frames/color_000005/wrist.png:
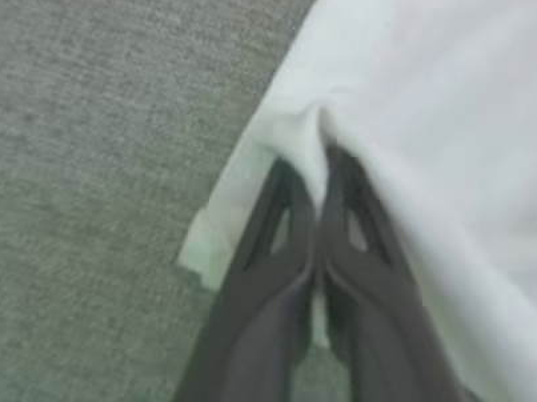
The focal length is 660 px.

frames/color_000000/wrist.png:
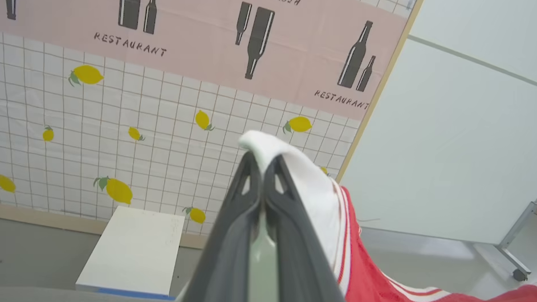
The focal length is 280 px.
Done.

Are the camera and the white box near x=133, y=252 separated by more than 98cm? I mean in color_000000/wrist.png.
nope
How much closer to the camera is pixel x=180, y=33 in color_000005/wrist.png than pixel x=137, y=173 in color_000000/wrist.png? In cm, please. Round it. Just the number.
73
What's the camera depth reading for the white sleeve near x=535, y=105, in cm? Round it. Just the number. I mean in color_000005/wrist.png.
11
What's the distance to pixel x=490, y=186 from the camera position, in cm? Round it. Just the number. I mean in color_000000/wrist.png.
136
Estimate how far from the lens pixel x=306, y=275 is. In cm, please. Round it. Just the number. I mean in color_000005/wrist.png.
8
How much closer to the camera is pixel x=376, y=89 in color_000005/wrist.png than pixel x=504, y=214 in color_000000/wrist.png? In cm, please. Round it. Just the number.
136
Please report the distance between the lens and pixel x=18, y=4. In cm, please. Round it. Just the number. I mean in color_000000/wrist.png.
58
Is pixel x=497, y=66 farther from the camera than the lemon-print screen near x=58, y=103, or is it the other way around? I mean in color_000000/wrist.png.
pixel x=497, y=66
